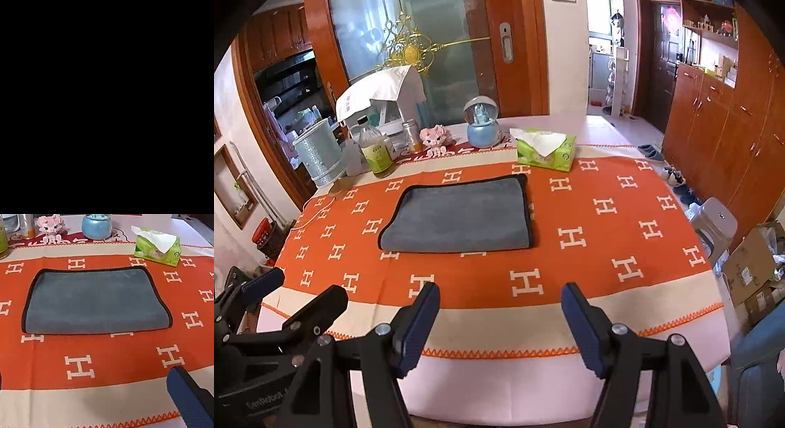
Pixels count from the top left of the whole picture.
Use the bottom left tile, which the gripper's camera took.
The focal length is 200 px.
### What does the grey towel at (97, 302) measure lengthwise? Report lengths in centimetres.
29.8 cm

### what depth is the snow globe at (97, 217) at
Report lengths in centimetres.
57.6 cm

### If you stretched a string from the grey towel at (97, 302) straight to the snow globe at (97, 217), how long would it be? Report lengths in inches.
12.5 in

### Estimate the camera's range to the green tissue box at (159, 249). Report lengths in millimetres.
475 mm

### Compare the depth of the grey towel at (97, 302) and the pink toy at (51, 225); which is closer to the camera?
the grey towel

